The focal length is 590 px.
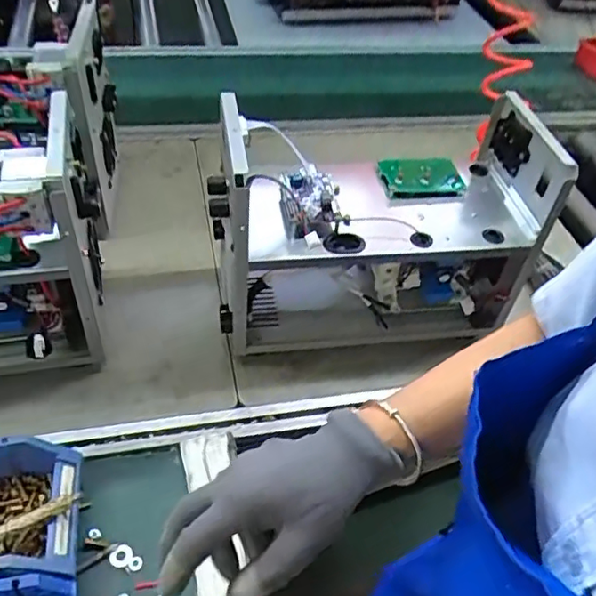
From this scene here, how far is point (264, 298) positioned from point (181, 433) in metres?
0.193

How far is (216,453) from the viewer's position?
64.3 cm

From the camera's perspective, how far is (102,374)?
0.730 meters

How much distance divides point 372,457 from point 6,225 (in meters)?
0.422

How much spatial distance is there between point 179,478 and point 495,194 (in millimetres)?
532

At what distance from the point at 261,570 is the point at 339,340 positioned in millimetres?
441

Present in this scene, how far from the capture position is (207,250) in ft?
3.389

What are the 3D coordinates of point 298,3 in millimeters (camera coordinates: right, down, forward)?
(1, -719, 1449)

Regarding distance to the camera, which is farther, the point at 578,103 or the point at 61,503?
the point at 578,103

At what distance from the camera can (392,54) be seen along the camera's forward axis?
1464 mm

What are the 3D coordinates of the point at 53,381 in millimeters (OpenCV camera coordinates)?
(-293, 100, 714)

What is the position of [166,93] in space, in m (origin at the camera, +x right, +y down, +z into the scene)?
(-0.287, -0.446, 1.298)

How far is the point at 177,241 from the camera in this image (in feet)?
3.190

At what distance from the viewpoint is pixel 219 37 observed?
1.343 meters

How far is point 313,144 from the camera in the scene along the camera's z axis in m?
1.084

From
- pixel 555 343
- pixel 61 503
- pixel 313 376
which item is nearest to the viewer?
pixel 555 343

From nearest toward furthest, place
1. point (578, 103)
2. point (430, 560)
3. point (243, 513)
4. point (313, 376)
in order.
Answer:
point (243, 513), point (430, 560), point (313, 376), point (578, 103)

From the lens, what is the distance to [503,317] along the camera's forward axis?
0.769m

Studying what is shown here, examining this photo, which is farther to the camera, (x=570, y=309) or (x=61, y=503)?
(x=61, y=503)

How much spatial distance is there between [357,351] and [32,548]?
429 mm

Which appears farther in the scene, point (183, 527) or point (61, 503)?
point (61, 503)

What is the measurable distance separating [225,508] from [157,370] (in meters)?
0.390

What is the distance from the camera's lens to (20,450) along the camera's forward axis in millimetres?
565
